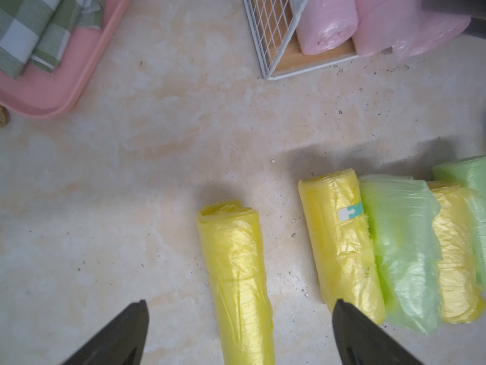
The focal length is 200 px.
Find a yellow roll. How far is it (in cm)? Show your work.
Location: (228, 223)
Edges: (211, 289), (266, 280)
Apparent size = √((266 − 211)² + (289 − 280)²) = 56 px
Real size ≈ 4.8 cm
Distance = focal length × real size / apparent size = 200 × 4.8 / 56 = 17.1 cm
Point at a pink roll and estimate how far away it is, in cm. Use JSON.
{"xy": [327, 24], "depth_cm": 16.0}
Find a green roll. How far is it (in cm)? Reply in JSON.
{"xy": [400, 204], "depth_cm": 16.8}
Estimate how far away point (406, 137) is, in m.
0.231
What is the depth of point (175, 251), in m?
0.208
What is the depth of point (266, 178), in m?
0.215
